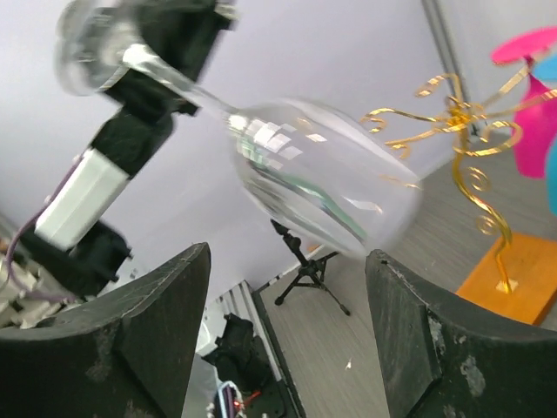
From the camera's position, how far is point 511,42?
1.508 ft

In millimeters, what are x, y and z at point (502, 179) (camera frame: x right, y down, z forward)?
(470, -61, 766)

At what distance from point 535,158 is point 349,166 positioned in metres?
0.418

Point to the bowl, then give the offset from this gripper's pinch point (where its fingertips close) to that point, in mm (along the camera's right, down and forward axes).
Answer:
[319,178], offset (17, -32, 35)

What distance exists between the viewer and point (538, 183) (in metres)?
0.708

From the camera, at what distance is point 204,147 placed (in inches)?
32.62

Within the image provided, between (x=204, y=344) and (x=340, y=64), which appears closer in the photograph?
(x=204, y=344)

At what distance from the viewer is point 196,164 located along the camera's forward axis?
837 millimetres

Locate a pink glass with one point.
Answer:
(542, 109)

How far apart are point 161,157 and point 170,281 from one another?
2.470ft

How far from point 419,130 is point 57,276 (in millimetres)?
855

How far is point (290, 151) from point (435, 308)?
12.1 centimetres

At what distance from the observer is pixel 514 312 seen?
52.1 cm

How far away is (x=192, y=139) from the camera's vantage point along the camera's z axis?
0.816 meters

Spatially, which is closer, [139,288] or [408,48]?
[139,288]

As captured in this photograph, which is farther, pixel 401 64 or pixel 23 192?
pixel 401 64

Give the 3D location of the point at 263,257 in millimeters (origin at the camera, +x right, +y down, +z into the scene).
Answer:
(-38, 125, 977)

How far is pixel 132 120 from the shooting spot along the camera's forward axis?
388 millimetres

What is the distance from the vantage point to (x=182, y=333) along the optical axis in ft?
0.371
